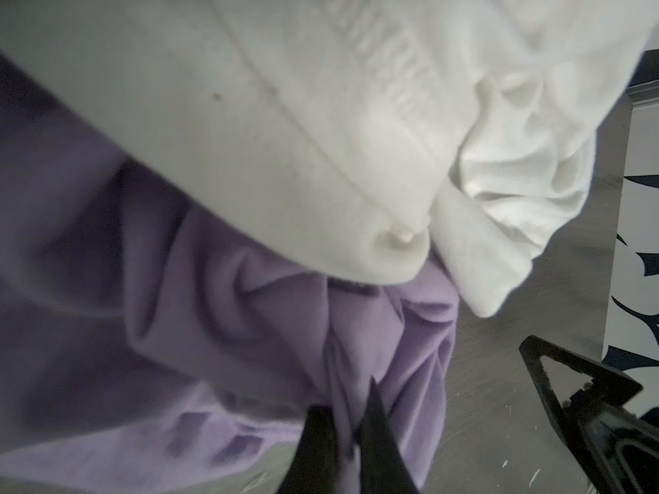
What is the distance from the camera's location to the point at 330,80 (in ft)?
0.164

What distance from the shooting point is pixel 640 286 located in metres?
0.522

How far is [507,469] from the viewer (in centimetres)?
32.2

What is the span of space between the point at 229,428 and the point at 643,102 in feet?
2.713

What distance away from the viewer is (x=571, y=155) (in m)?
0.097

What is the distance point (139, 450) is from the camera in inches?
3.77

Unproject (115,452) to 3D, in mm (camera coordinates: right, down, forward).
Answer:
(-68, 62, 93)

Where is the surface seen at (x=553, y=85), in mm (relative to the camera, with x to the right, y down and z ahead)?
(71, -48, 83)

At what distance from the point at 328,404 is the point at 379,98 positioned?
0.244 feet

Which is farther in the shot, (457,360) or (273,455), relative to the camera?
(457,360)

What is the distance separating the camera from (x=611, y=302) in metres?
0.558

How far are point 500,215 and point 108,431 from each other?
155mm

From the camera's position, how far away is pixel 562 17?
6.2 cm

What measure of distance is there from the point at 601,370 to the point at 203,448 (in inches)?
9.94

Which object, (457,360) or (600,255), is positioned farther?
(600,255)

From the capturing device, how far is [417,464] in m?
0.128

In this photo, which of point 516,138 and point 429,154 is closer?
point 429,154

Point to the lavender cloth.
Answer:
[365, 326]
